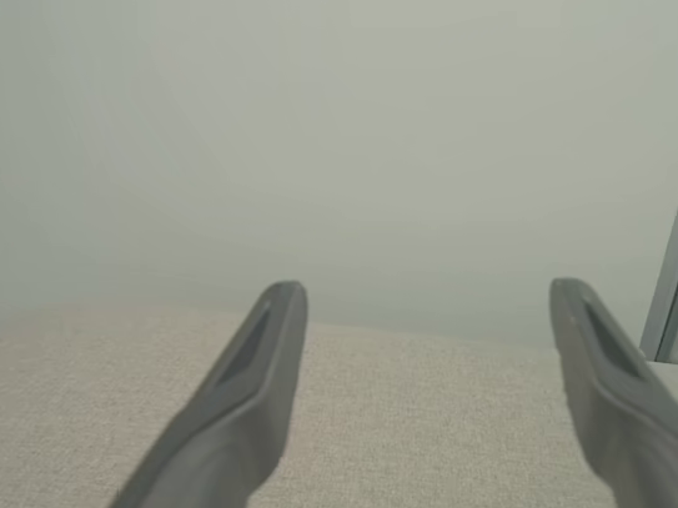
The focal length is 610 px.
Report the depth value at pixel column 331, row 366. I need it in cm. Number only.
45.2
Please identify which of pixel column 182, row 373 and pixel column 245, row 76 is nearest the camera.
pixel column 182, row 373
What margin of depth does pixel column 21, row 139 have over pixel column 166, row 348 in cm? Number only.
29.2
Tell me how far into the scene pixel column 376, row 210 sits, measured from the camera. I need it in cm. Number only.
74.9
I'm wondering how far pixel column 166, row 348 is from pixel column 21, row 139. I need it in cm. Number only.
42.6
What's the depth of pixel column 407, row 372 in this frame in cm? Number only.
44.6
